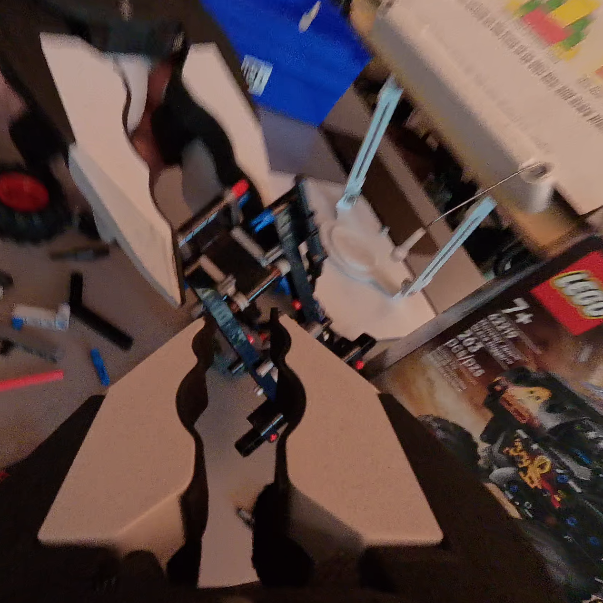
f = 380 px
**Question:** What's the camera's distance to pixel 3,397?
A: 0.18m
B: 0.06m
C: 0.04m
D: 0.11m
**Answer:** A

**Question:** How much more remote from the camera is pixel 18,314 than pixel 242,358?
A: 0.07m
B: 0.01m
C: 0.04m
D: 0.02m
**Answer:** C

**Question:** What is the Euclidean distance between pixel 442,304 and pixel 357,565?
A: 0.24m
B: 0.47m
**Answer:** B

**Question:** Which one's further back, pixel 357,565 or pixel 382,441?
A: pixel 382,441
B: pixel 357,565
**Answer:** A

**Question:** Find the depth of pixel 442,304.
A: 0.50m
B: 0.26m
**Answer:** A

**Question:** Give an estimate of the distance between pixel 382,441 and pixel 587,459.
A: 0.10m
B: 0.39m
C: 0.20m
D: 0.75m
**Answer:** C

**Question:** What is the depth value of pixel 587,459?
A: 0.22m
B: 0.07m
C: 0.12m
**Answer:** A

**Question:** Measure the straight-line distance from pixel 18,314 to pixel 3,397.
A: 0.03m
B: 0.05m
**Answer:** B

